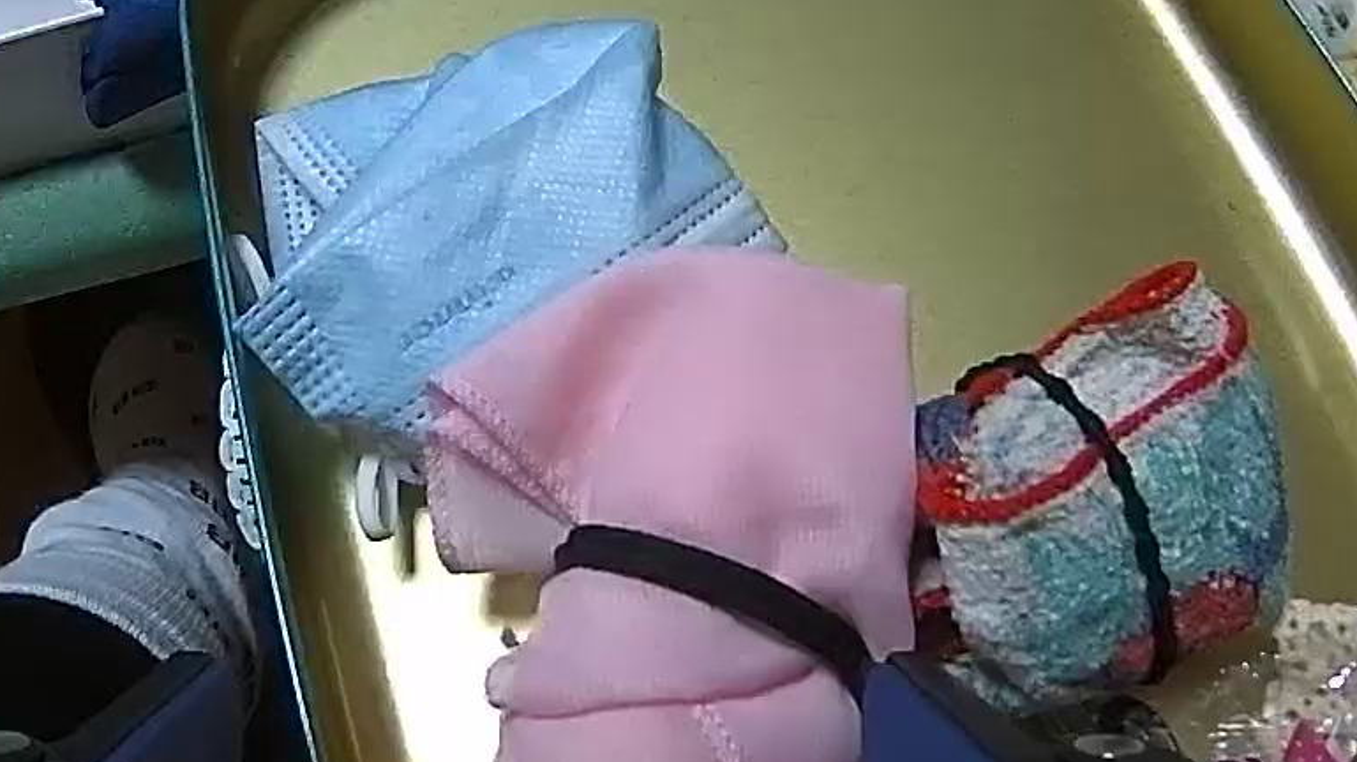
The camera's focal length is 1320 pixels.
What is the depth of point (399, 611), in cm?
20.3
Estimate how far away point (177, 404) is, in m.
0.434
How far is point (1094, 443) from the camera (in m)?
0.160
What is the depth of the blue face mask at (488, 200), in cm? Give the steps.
True size ≈ 7.3 cm
Edge pixels: (243, 340), (660, 102)
Size in pixels = √((660 - 243)² + (340 - 102)²) = 480 px
Distance from the camera = focal length · true size / size in pixels = 1320 · 7.3 / 480 = 20.1 cm
